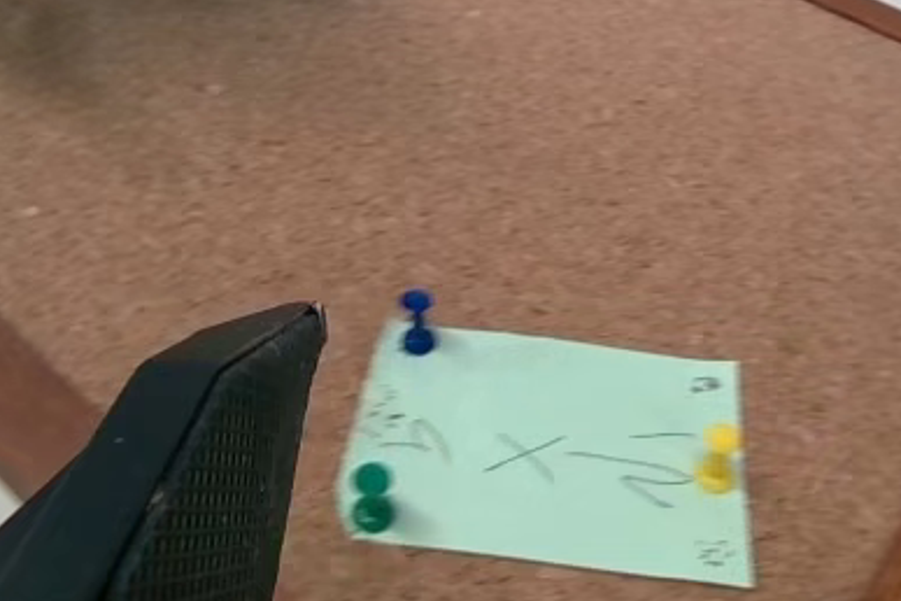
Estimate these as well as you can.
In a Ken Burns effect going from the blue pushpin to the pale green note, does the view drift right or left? right
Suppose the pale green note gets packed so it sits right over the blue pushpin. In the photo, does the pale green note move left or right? left
